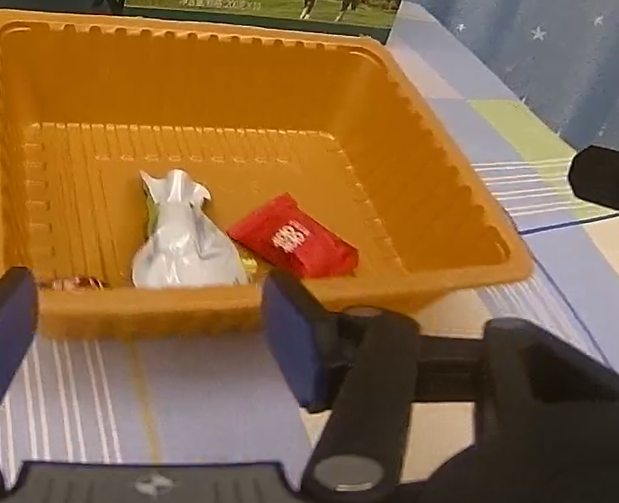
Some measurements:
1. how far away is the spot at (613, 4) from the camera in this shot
About 85.7cm.
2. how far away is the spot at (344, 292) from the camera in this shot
About 28.9cm.
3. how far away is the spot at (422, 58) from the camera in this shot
About 65.9cm.
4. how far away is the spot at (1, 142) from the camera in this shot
About 28.3cm.
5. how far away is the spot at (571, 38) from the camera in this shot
About 89.6cm.
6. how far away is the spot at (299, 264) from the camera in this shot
About 35.6cm.
